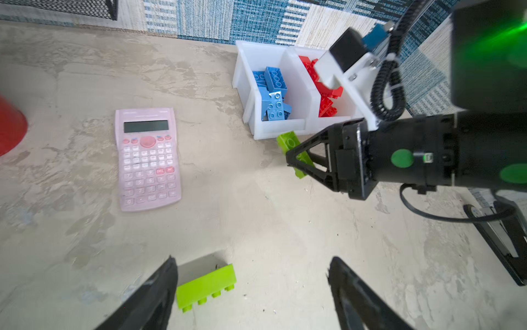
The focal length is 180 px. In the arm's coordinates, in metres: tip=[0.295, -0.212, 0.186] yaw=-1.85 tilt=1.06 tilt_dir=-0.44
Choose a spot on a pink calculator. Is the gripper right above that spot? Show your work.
Pink calculator: at (147, 157)
Where the gripper would land: (217, 277)
Error right in the picture ≈ -0.111 m
Error up in the picture ≈ 0.140 m
Picture right, in the arm's axes = (cos(yaw), sin(yaw)) = (cos(-1.85), sin(-1.85)) = (-0.276, -0.961)
Picture up, in the arm's axes = (-sin(yaw), cos(yaw)) = (0.961, -0.276)
Move = error right × picture right + error up × picture up = -0.111 × (-0.276, -0.961) + 0.140 × (0.961, -0.276) = (0.165, 0.068) m
Goal = tip + move = (0.295, -0.212) + (0.165, 0.068) = (0.460, -0.144) m
Distance to move = √(0.165² + 0.068²) = 0.178 m
Lined up (within 0.02 m)? 0.178 ≥ 0.02, so no
